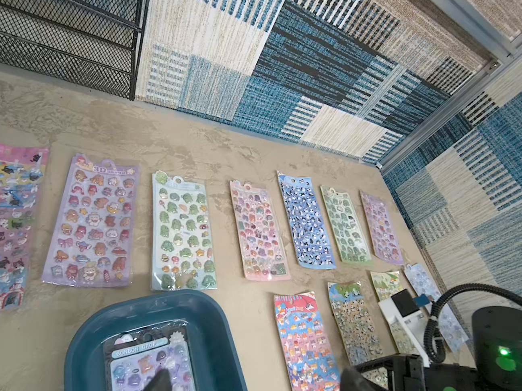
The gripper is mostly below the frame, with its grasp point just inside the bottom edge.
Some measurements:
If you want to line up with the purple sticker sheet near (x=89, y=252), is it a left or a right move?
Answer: That's left.
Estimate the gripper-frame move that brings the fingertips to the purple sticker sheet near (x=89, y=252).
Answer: It's 8.7 inches left, 4.0 inches down and 9.5 inches forward.
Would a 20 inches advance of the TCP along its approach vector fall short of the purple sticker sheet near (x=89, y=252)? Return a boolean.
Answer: False
